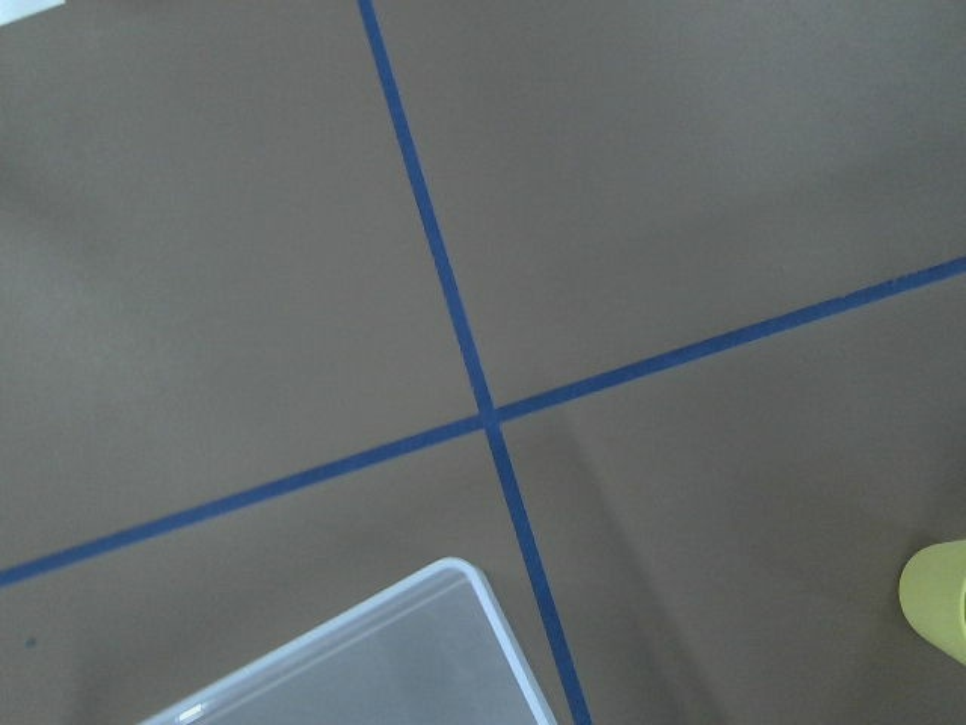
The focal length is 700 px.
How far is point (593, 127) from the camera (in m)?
0.50
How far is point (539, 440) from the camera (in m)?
0.45
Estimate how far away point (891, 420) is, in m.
0.43
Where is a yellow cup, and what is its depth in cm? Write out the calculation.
Pixel: (933, 574)
Endpoints: (932, 546), (932, 644)
Apparent span = 644 - 546 = 98 px
Actual span ≈ 5.2 cm
Distance from the camera = focal length * actual span / apparent span = 700 * 5.2 / 98 = 37.1 cm
